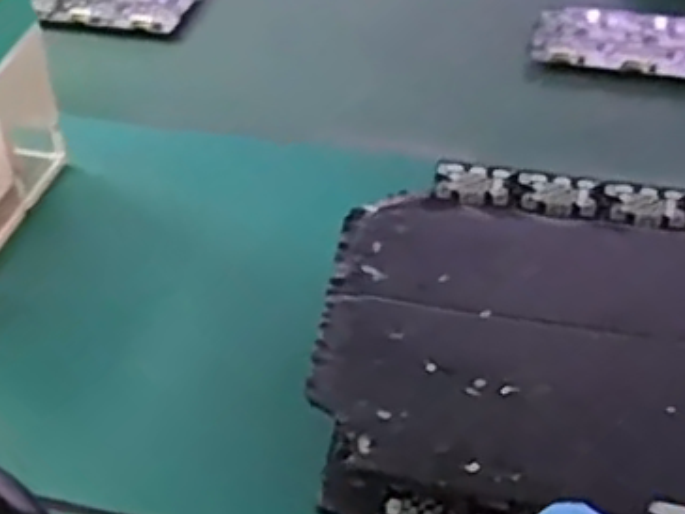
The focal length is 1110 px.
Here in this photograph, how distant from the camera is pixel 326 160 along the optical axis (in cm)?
73.8

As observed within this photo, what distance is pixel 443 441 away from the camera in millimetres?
550

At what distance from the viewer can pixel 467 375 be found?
58.8cm

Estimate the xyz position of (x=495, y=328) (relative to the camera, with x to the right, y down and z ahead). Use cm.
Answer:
(8.4, 4.0, 61.2)

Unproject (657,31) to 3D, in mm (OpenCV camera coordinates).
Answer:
(261, -187, 944)

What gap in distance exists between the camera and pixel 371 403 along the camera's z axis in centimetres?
57.0

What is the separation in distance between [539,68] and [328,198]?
27.9 cm

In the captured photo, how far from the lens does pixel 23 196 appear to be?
0.741 metres

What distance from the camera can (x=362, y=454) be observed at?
0.545m

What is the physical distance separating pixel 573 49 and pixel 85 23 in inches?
16.21

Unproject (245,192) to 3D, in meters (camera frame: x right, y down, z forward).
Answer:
(-0.063, -0.041, 0.722)

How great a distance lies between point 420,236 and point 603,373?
141 mm

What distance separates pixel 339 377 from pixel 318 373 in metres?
0.011

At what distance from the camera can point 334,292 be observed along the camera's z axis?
0.633 metres

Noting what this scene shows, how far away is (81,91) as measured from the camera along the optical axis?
0.942 meters

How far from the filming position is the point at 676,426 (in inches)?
22.48
